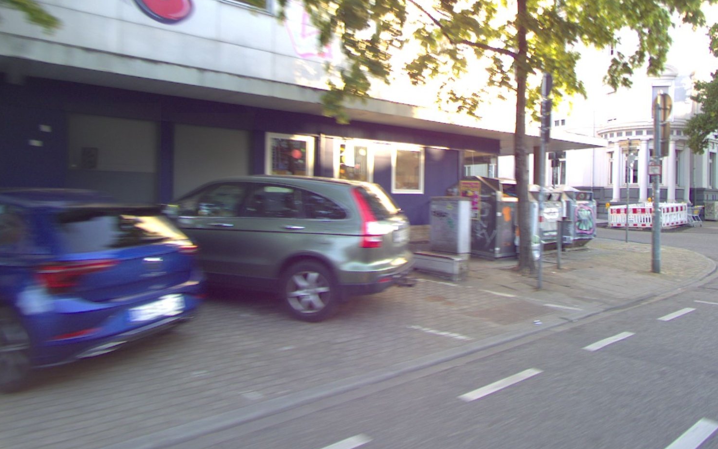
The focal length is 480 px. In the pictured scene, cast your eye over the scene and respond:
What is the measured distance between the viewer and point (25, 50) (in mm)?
6832

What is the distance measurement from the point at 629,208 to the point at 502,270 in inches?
703

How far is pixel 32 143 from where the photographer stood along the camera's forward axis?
8.28m

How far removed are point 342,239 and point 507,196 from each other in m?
5.97

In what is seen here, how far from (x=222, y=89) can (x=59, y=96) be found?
2668 mm

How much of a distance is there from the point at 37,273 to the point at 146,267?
77cm

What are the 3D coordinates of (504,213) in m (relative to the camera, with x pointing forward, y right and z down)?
(10.33, 3.19, -0.22)

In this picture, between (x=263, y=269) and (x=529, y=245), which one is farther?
(x=529, y=245)

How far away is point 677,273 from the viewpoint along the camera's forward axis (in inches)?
367

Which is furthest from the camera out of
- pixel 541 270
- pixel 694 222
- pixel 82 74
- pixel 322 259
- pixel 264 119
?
pixel 694 222

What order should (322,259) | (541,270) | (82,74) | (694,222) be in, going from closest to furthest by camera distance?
(322,259) → (82,74) → (541,270) → (694,222)

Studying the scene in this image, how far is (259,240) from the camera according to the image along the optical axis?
5906 mm

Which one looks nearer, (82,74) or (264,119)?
(82,74)

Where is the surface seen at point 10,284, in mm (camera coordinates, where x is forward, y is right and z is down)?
(3708, -2548, 417)

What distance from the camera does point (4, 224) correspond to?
4.00 metres

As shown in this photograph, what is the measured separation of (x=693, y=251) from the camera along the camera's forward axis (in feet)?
40.7

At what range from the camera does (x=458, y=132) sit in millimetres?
14407

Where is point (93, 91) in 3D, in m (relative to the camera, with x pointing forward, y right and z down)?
(8.74, -4.73, -2.29)

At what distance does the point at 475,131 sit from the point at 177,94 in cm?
860

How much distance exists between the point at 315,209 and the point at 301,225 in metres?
0.25

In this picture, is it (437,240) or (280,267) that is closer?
(280,267)

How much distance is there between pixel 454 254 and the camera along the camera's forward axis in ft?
27.6

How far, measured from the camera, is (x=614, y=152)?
94.0ft
